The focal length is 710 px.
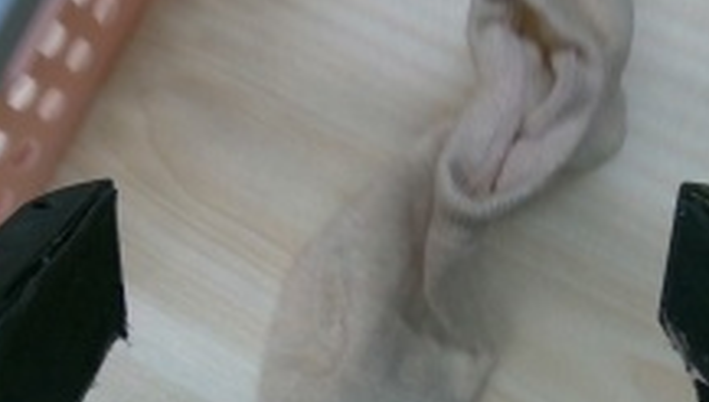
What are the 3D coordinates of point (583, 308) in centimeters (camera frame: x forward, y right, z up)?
(19.5, 6.1, -2.9)

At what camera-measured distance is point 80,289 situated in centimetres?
8.2

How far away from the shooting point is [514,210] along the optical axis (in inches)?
7.68

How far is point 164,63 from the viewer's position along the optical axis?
206 mm

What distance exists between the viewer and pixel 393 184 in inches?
7.81

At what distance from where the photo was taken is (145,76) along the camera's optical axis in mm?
206

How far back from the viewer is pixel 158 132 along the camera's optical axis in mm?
205

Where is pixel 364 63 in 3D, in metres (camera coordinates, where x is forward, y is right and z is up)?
(0.203, 0.003, 0.039)

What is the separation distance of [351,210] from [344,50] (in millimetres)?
46

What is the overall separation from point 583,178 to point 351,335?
7.7cm

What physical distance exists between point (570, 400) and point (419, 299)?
0.048m

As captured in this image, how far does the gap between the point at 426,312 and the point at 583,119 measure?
0.216 ft

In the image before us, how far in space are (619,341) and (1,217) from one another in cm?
16.9

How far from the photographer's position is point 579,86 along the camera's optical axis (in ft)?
0.604

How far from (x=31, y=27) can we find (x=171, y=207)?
0.080 meters

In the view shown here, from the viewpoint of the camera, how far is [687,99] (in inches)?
7.77

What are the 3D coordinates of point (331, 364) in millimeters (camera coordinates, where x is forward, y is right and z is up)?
(198, -6, -45)

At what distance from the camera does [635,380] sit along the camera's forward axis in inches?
7.59
